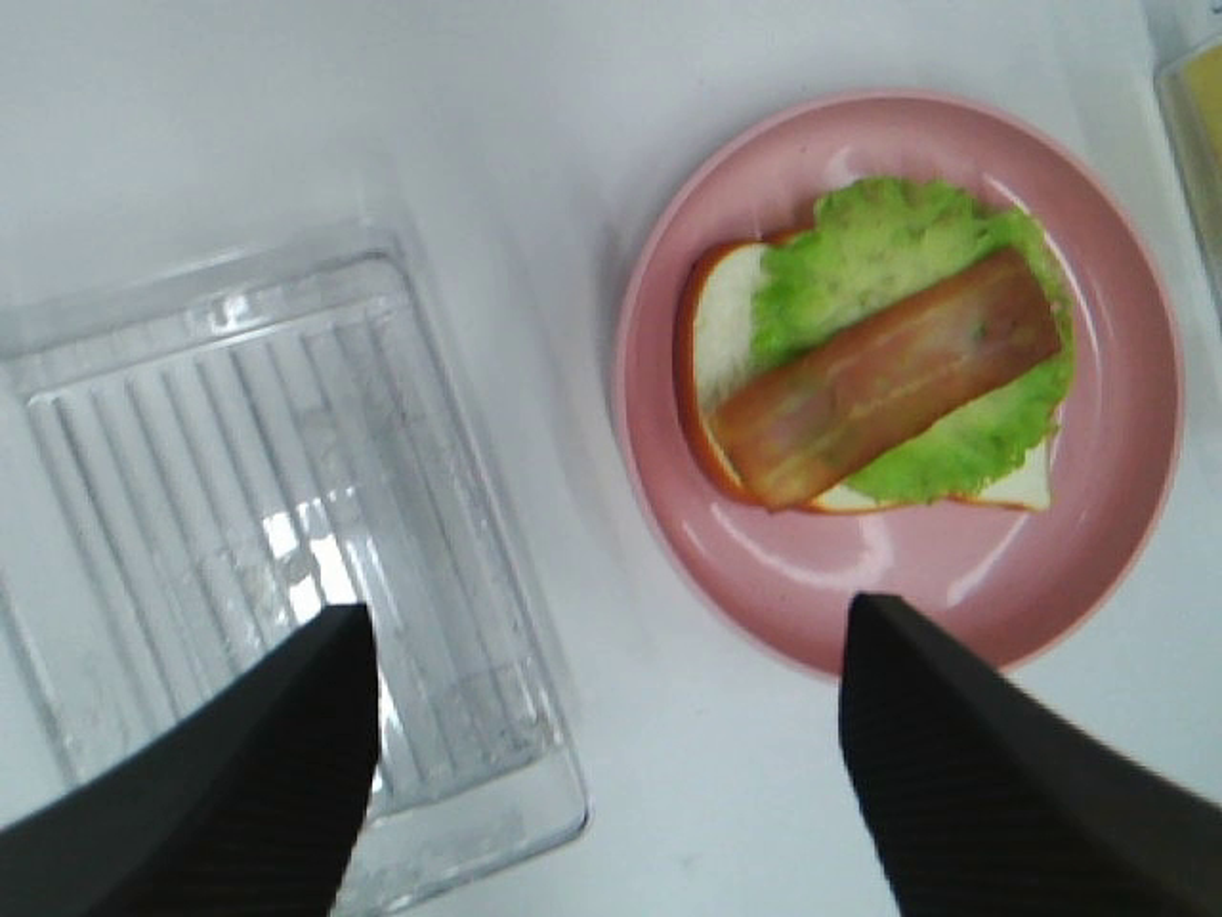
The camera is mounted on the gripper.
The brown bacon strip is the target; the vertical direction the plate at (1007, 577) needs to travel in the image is up.
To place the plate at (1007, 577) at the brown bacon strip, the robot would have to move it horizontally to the left in the image.
